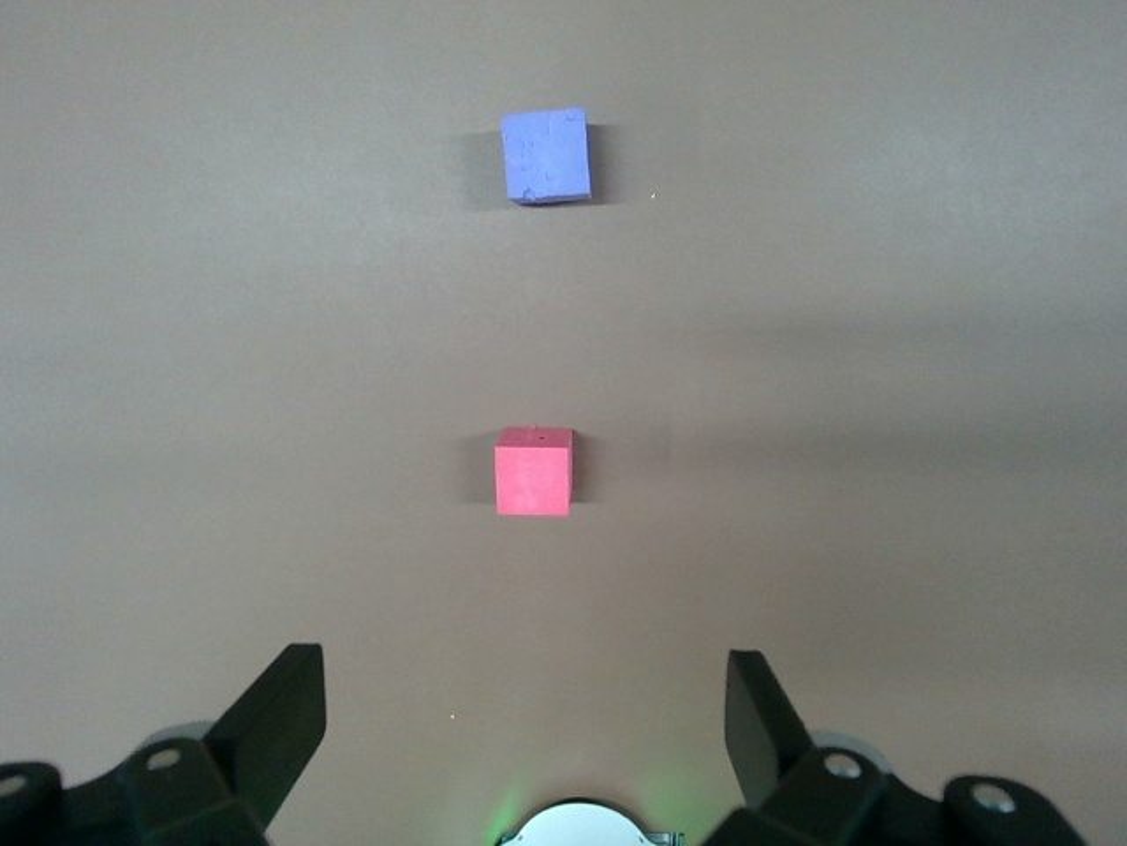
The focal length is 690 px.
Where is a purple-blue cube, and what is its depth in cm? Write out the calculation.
Pixel: (546, 141)
Endpoints: (542, 112), (549, 201)
Size in the image = √((549 - 542)² + (201 - 112)²) = 89 px
True size ≈ 6.2 cm
Depth = focal length · true size / size in the image = 690 · 6.2 / 89 = 48.1 cm
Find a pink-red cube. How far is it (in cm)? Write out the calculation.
Pixel: (530, 457)
Endpoints: (534, 427), (534, 515)
Size in the image = 515 - 427 = 88 px
True size ≈ 7.7 cm
Depth = focal length · true size / size in the image = 690 · 7.7 / 88 = 60.4 cm
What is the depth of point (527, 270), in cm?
57.2
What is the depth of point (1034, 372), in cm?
57.6
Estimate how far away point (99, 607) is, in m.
0.673
